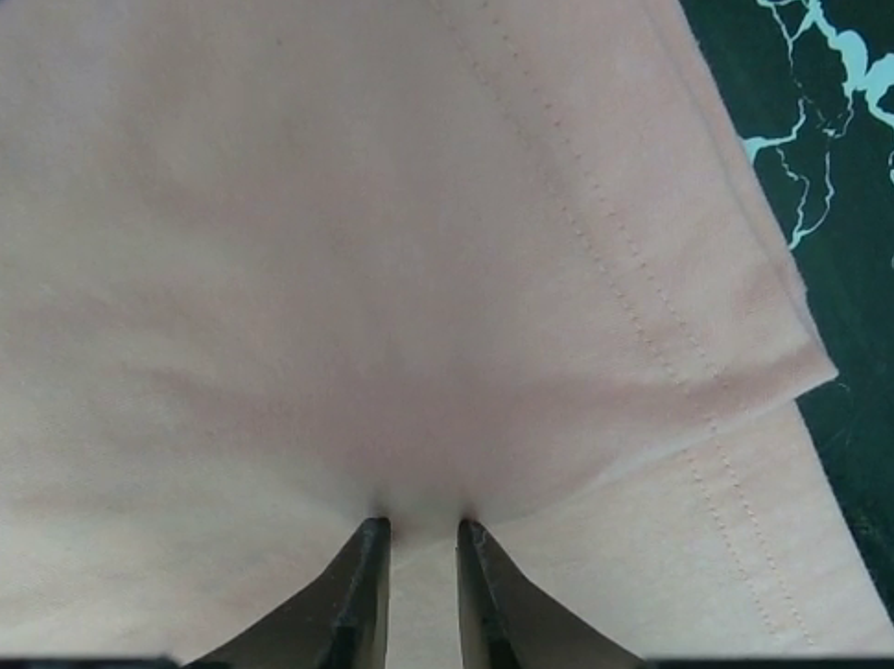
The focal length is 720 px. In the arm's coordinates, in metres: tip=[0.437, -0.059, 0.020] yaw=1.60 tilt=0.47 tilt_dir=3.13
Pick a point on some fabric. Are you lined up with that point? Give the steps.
Fabric: pixel (214, 281)
Going straight down, the gripper lands at: (420, 516)
Offset right in the image ≈ -0.037 m
Offset up in the image ≈ 0.052 m
Image right, in the arm's axes = (cos(yaw), sin(yaw)) = (cos(1.60), sin(1.60)) = (-0.029, 1.000)
Image up, in the arm's axes = (-sin(yaw), cos(yaw)) = (-1.000, -0.029)
Move = offset right · image right + offset up · image up = -0.037 · (-0.029, 1.000) + 0.052 · (-1.000, -0.029) = (-0.051, -0.039) m
Target = tip + move = (0.437, -0.059) + (-0.051, -0.039) = (0.386, -0.098) m
Distance to move = √((-0.051)² + (-0.039)²) = 0.064 m
Lined up (within 0.02 m)? 0.064 ≥ 0.02, so no
